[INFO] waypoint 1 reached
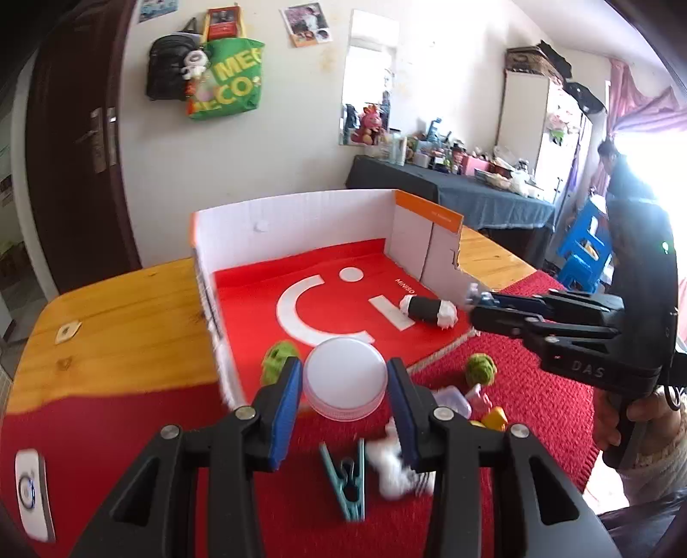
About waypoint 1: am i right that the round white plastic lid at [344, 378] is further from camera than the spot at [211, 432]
yep

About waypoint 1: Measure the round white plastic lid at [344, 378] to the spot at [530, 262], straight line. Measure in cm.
186.0

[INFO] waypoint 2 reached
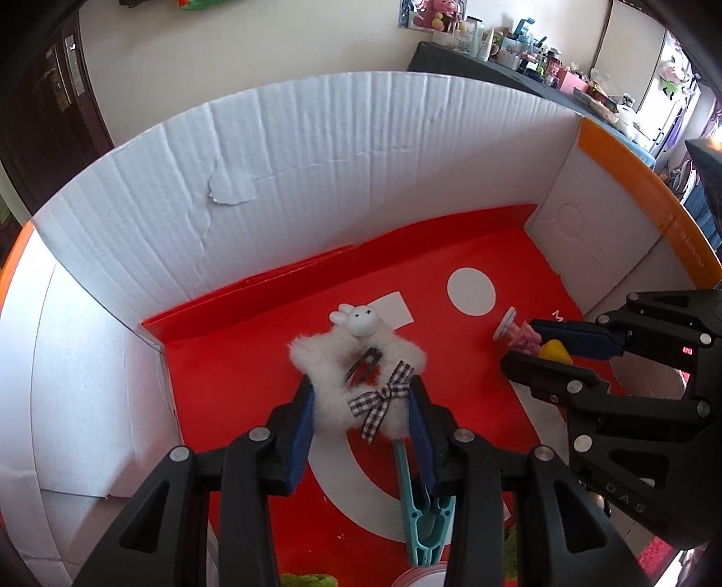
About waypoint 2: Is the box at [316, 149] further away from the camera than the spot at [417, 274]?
nope

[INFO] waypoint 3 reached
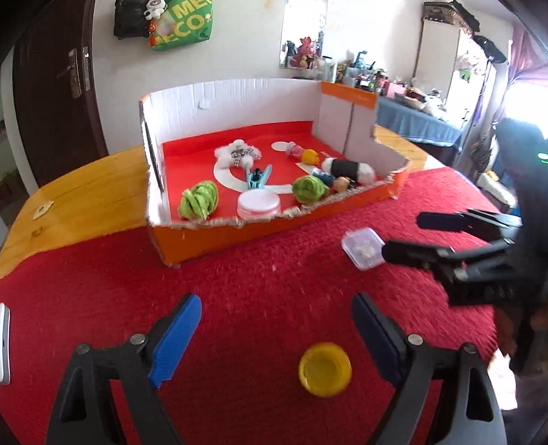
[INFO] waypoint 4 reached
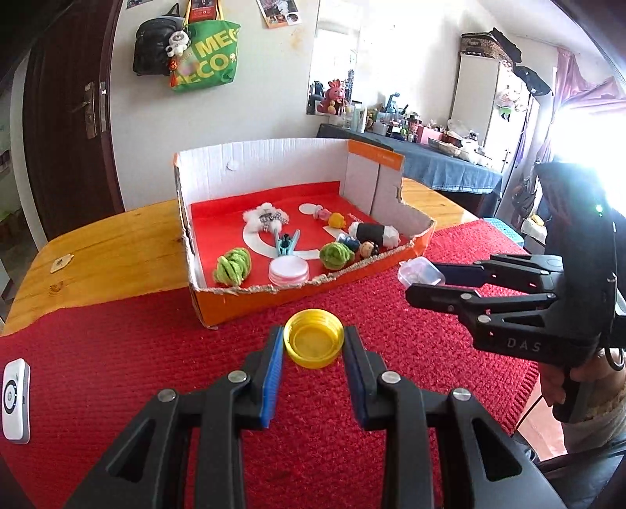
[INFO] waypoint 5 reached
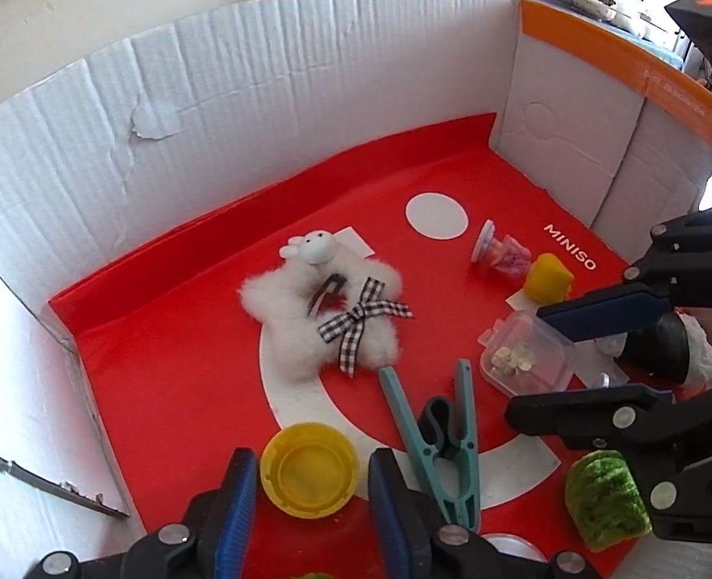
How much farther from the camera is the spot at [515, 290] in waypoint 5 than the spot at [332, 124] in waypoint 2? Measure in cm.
9.2

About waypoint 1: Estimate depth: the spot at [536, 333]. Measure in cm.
12.6

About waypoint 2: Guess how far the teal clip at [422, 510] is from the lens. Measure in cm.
9.1

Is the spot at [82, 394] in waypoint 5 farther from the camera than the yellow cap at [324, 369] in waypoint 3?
yep

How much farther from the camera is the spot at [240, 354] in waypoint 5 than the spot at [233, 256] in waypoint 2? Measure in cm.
3.8

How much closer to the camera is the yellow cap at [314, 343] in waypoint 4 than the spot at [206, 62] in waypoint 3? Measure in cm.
84.2

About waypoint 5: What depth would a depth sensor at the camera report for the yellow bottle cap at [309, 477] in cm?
11.5

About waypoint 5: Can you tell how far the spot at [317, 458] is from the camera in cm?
11.9

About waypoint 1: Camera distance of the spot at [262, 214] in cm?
29.4

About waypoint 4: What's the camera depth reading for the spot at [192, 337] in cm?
17.9

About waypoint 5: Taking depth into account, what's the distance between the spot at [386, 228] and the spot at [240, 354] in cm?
9.2

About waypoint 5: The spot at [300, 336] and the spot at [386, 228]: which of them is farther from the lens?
spot at [386, 228]

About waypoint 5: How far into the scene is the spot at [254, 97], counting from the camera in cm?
14.1

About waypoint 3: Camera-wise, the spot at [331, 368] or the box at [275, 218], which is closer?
spot at [331, 368]

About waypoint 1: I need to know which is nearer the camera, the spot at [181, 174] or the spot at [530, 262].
spot at [181, 174]

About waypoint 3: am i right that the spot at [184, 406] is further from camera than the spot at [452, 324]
nope

